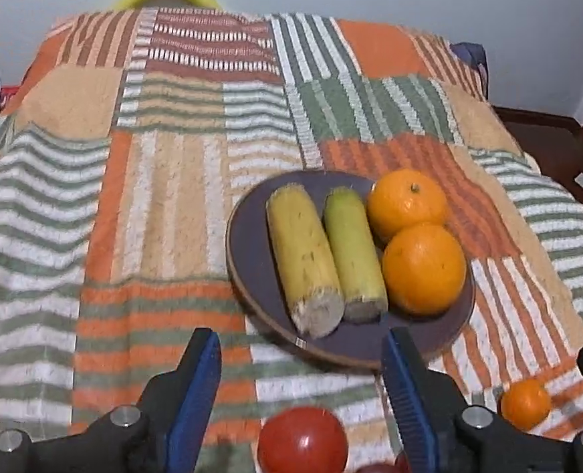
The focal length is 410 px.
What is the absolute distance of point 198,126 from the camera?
416mm

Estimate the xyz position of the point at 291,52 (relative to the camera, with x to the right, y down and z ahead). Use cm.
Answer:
(-0.1, -26.0, 54.1)

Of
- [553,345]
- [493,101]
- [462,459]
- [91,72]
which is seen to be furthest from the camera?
[493,101]

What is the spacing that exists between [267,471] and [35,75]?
1.887 feet

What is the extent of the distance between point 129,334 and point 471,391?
0.748 feet

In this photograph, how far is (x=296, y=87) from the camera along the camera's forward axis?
1.628 ft

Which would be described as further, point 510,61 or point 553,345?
point 510,61

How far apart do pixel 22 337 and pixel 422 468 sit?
24.8 centimetres

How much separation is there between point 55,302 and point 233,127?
0.260 m

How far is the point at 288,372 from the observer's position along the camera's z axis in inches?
9.66

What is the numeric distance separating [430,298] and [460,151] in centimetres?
27.1

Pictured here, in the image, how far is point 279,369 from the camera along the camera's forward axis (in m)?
0.246

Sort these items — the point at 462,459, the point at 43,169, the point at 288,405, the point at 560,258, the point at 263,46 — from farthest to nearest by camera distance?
the point at 263,46 → the point at 560,258 → the point at 43,169 → the point at 288,405 → the point at 462,459

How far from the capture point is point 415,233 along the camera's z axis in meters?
0.270

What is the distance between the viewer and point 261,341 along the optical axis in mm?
258

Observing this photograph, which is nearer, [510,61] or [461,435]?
[461,435]

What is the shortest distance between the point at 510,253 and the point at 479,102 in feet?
1.064

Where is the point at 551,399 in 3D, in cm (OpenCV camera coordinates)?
(19.5, 12.5, 24.8)

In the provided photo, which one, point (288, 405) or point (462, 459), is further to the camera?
point (288, 405)

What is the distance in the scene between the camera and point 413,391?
0.282 ft

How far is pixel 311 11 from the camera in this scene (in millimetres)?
1242

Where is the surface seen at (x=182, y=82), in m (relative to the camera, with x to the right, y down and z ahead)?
(-0.128, -0.180, 0.448)

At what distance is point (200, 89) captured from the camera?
45.1cm
